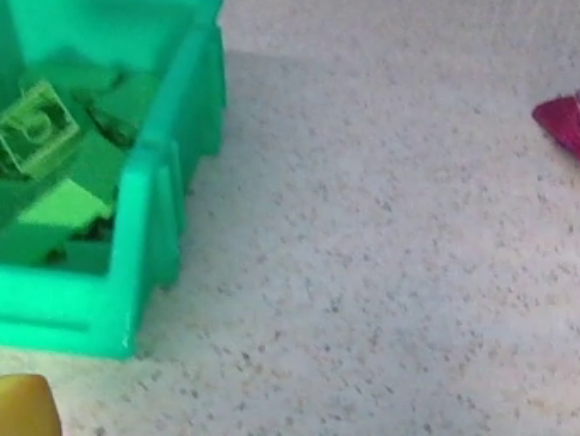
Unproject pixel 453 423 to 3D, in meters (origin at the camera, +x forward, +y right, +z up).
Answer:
(0.256, 0.063, -0.078)

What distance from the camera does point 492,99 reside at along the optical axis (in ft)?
1.336

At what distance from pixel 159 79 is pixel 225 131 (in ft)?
0.159

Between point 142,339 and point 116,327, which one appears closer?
point 116,327

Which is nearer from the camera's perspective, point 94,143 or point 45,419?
point 45,419

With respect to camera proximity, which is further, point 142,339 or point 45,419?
point 142,339

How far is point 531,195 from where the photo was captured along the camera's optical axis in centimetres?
34.5

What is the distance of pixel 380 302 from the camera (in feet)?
0.974

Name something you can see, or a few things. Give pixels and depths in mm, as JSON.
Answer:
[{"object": "green bin", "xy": [155, 208], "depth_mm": 255}]

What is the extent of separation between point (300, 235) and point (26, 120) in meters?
0.134

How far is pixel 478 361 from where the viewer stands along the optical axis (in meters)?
0.274

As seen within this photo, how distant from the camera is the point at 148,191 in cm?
24.3

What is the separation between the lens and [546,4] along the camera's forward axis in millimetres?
500

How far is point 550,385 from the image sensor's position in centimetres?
26.5

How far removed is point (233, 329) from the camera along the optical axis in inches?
11.38

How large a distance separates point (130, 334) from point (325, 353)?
7.9 cm

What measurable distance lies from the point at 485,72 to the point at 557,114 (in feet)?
0.247

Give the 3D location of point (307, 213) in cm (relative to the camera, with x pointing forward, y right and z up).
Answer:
(33.7, 0.9, 0.2)
